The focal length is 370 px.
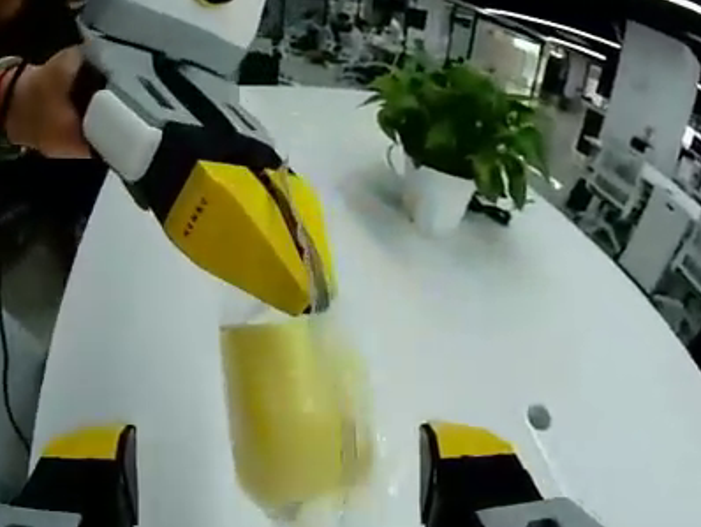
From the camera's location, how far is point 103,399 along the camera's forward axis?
0.322 meters

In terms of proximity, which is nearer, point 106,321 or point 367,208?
point 106,321

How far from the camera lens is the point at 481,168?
57.4 centimetres

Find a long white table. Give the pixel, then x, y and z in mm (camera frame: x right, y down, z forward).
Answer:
(487, 326), at (213, 95, 542)

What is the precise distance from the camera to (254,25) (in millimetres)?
150

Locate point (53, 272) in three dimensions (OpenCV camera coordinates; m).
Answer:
(-1.446, 0.043, 1.408)

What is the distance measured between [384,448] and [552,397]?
26.8 cm

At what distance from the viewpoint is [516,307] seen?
1.948ft

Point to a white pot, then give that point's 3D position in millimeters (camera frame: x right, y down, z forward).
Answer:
[435,201], at (163, -114, 682)

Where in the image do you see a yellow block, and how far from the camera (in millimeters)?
[291, 409], 111 millimeters

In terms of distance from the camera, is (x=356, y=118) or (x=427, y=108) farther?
(x=356, y=118)

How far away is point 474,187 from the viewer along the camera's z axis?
0.676 metres

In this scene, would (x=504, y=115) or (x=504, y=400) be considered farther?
(x=504, y=115)

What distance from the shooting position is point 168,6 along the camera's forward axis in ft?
0.364

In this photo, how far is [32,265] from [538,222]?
217.2cm

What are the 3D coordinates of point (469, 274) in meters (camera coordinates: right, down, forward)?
(0.213, 0.018, 0.642)

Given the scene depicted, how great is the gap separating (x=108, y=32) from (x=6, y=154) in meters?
0.138

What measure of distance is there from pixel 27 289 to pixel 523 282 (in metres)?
1.958

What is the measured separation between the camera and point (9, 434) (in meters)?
0.242

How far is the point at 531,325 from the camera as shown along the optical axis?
563mm
